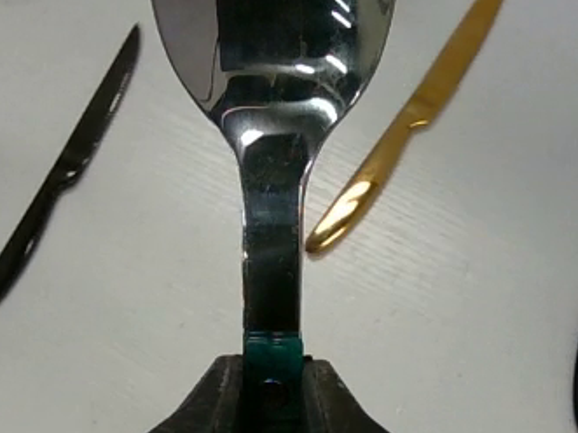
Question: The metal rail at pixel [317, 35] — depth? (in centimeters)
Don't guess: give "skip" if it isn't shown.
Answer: skip

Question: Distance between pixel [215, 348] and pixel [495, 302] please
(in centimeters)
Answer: 15.3

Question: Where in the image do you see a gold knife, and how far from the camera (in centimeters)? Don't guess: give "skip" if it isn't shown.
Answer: [393, 138], 40.2 cm

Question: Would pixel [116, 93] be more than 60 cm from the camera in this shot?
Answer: no

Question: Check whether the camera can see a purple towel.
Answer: no

